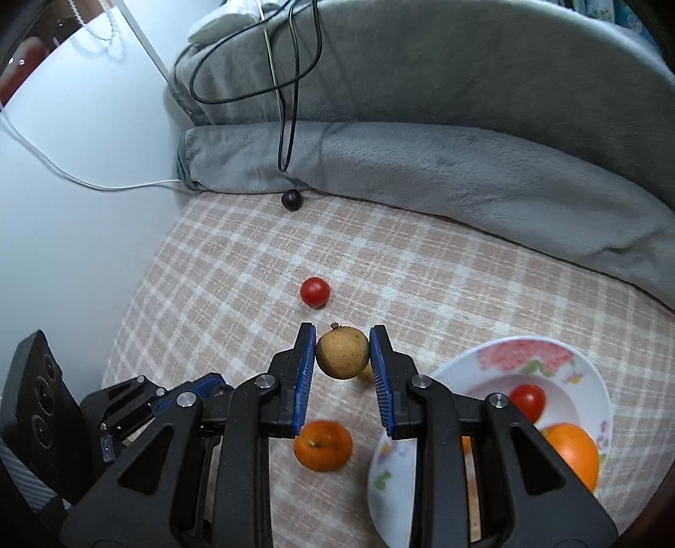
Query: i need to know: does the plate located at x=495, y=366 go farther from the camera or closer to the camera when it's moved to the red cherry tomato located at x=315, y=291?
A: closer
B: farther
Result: B
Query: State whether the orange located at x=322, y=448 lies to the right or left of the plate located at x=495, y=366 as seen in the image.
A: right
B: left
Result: B
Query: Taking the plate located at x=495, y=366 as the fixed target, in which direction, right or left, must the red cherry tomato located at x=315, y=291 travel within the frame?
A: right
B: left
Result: A
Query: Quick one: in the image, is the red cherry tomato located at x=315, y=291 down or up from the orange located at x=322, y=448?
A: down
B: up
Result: B
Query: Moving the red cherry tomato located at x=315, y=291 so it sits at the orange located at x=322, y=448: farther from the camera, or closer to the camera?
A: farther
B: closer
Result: B
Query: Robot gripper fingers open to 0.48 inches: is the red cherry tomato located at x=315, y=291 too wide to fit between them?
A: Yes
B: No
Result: A
